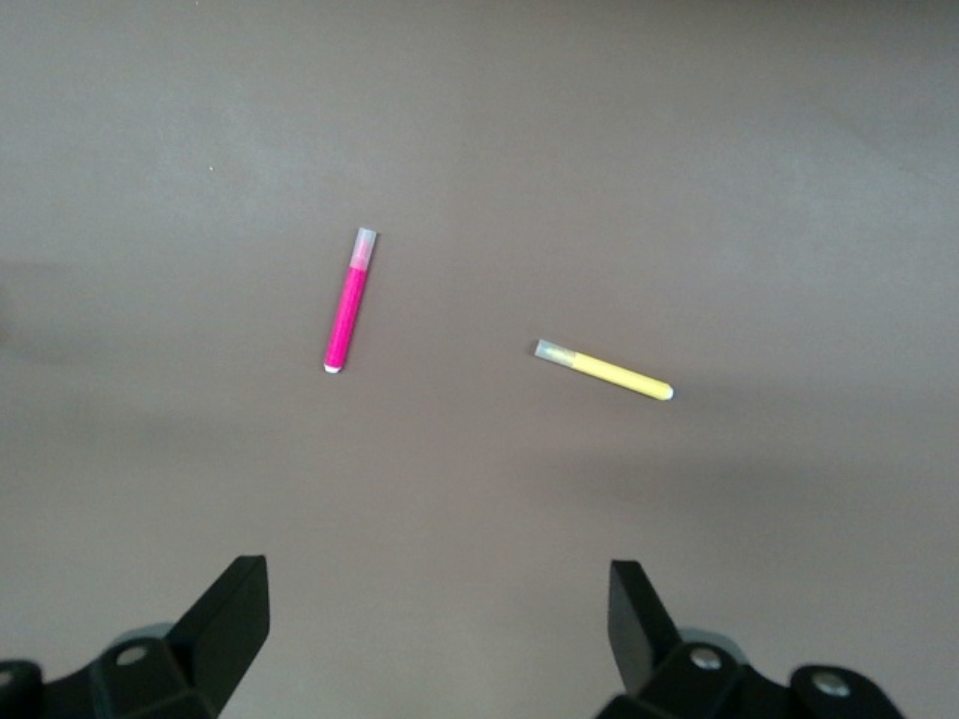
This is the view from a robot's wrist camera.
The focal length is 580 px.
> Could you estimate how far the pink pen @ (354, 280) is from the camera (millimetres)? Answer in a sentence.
The distance from the camera to the pink pen @ (354, 280) is 512 mm.
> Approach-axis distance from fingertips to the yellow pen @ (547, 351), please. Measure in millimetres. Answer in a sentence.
Looking down the gripper's axis, the fingertips are behind the yellow pen @ (547, 351) by 371 mm.
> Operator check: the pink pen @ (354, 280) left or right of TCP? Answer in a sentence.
Horizontally, the pink pen @ (354, 280) is offset from the gripper to the left.
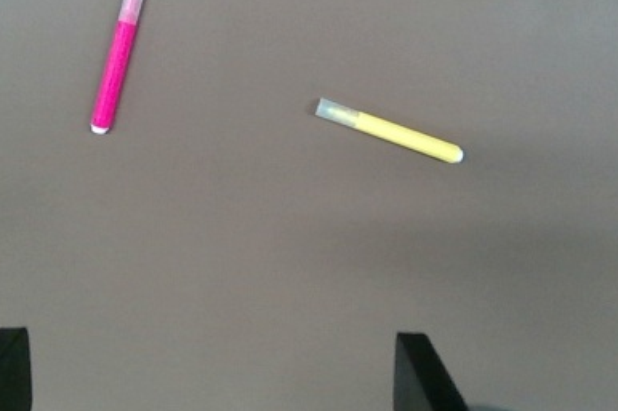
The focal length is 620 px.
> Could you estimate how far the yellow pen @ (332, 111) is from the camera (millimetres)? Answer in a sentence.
The distance from the camera to the yellow pen @ (332, 111) is 530 mm.
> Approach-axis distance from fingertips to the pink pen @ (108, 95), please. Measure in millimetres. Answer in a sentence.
Looking down the gripper's axis, the fingertips are behind the pink pen @ (108, 95) by 365 mm.
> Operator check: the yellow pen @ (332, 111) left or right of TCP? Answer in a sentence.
Horizontally, the yellow pen @ (332, 111) is offset from the gripper to the right.
